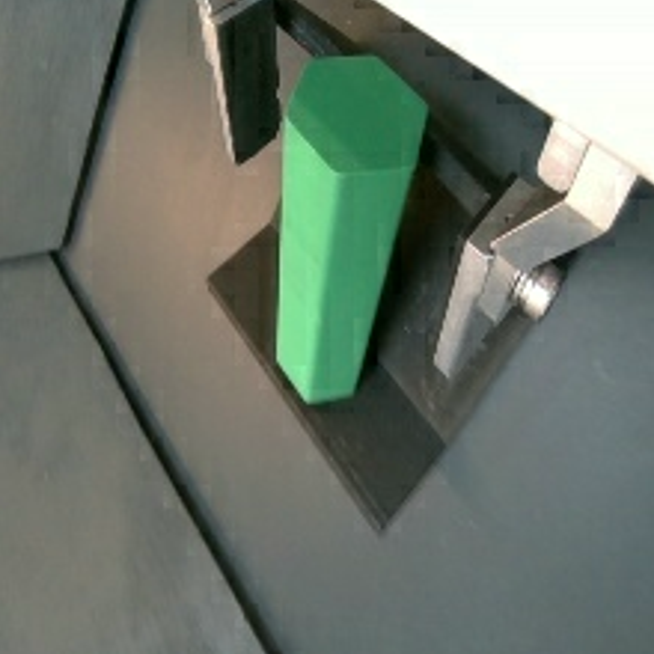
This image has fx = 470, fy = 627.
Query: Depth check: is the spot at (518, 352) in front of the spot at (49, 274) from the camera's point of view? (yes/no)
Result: Yes.
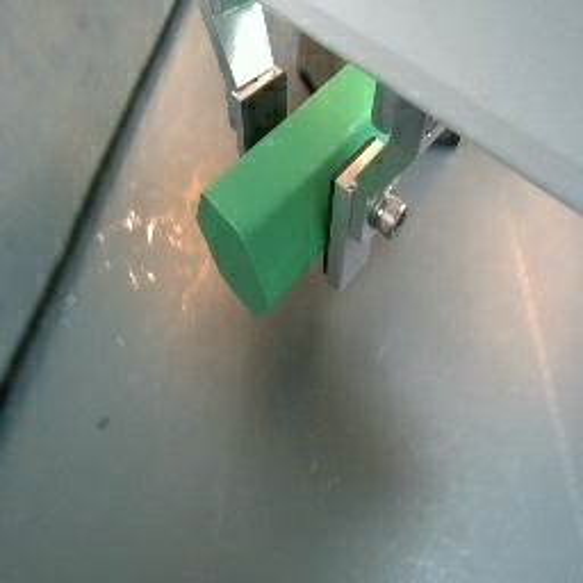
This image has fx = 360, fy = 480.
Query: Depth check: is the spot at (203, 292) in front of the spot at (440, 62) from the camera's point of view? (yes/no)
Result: No.
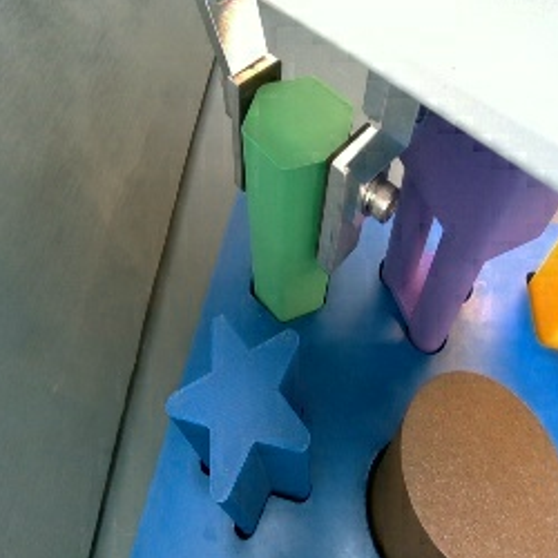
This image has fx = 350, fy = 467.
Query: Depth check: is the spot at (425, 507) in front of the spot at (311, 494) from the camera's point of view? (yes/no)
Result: Yes.
